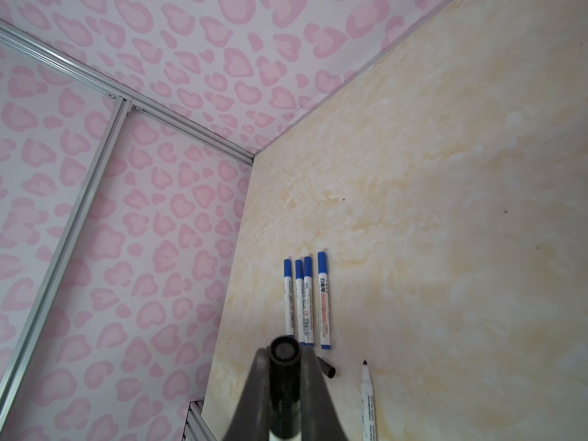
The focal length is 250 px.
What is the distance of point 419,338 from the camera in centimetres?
27.1

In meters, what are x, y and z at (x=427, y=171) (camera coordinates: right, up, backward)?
(0.168, 0.058, -0.321)

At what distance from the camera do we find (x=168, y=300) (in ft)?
2.257

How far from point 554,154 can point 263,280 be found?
0.482 meters

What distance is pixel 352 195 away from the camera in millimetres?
413

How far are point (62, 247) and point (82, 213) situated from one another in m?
0.083

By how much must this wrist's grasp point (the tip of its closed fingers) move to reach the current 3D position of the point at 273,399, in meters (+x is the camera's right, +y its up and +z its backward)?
(-0.002, -0.009, 0.006)

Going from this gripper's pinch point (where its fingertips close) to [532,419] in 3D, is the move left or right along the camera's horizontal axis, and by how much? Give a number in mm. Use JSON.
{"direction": "right", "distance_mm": 186}

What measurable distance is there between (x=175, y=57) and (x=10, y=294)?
61.1 centimetres

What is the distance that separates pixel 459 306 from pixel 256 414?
259 mm

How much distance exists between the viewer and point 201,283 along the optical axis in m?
0.748

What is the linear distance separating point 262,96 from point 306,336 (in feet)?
1.771

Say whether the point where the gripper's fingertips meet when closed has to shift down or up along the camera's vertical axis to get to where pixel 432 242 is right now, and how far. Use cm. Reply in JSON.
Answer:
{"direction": "up", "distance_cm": 2.7}

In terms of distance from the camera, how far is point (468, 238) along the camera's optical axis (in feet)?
0.865

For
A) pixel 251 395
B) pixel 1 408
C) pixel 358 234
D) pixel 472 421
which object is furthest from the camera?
pixel 1 408

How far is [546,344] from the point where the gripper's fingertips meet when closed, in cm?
23.1

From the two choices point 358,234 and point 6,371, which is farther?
point 6,371

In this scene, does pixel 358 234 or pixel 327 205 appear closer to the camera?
pixel 358 234

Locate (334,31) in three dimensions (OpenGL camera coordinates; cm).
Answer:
(7.4, 33.0, -46.6)

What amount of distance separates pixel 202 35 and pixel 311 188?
14.84 inches

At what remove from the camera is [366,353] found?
0.314m

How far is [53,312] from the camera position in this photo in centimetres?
54.1

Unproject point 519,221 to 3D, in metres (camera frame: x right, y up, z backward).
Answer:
(0.205, 0.000, -0.235)

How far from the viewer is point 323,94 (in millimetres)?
589

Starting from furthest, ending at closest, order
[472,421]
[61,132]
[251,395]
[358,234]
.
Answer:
[61,132]
[358,234]
[472,421]
[251,395]

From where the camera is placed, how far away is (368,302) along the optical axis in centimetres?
33.3
